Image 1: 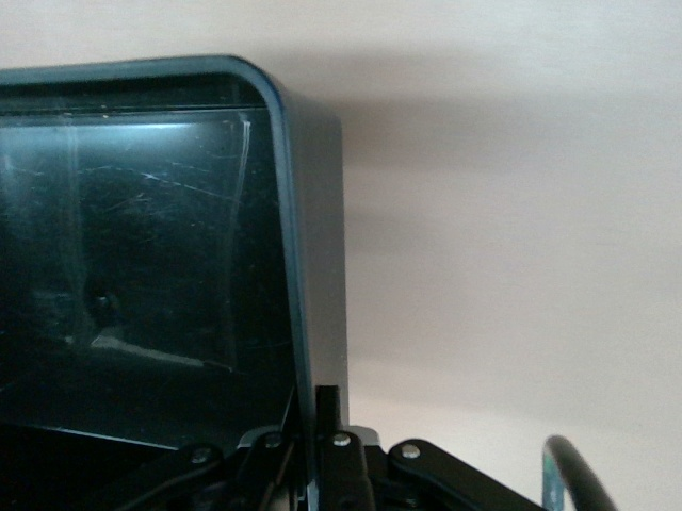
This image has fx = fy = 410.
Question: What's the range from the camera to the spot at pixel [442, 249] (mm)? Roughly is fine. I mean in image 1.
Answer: Approximately 309 mm.

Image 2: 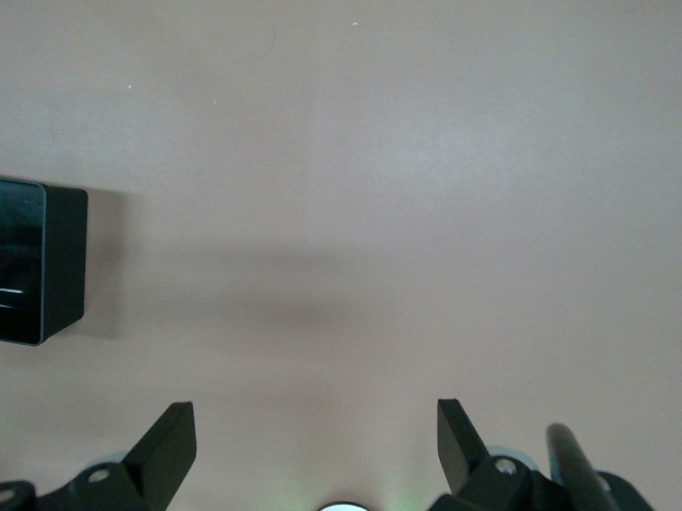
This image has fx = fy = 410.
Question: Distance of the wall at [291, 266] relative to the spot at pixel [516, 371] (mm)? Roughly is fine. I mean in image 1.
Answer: Approximately 290 mm.

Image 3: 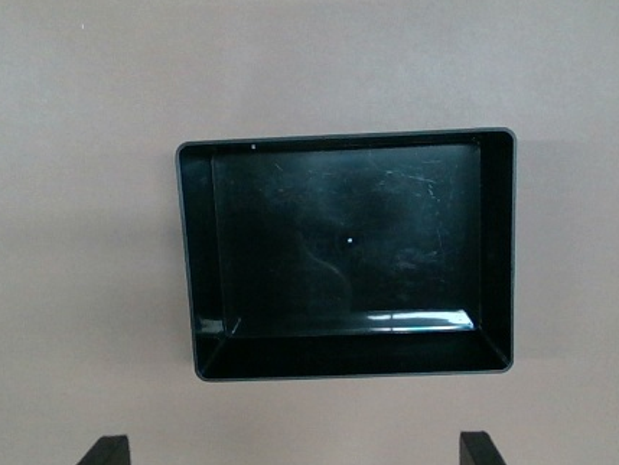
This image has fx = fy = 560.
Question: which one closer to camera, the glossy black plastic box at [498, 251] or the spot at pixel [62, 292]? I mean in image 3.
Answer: The glossy black plastic box at [498, 251].

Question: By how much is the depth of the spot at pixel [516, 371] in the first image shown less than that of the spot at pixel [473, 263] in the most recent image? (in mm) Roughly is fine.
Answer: 282 mm.

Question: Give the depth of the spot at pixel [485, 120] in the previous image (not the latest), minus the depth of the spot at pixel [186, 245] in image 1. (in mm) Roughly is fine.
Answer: 360 mm.

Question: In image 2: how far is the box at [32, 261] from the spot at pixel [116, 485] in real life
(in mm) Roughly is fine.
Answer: Approximately 748 mm.

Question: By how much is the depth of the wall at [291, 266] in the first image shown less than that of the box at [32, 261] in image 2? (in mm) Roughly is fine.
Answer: 565 mm.

